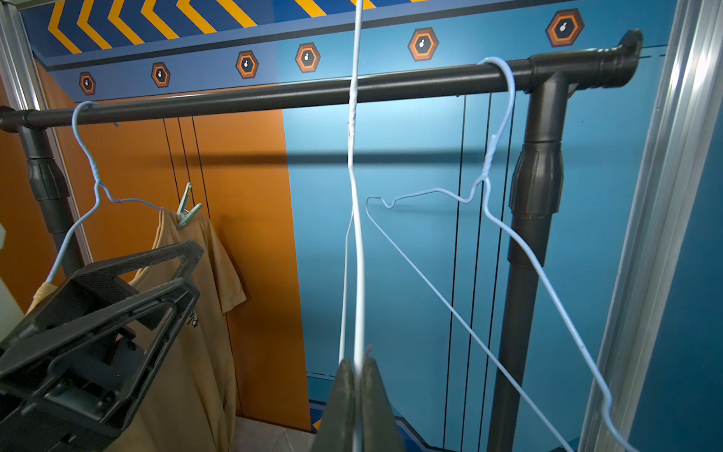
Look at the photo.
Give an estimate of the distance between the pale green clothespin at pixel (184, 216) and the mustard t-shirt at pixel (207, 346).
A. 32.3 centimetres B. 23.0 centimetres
B
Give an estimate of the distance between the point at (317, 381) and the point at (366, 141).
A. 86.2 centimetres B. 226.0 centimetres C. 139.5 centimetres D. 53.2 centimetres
D
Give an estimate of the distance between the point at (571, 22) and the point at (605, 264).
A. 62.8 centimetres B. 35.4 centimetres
B
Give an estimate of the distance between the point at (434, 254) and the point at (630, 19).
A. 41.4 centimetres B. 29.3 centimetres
A
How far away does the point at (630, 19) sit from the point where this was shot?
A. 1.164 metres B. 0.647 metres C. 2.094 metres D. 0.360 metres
D
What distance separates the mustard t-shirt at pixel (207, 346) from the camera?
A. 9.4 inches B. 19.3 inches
B
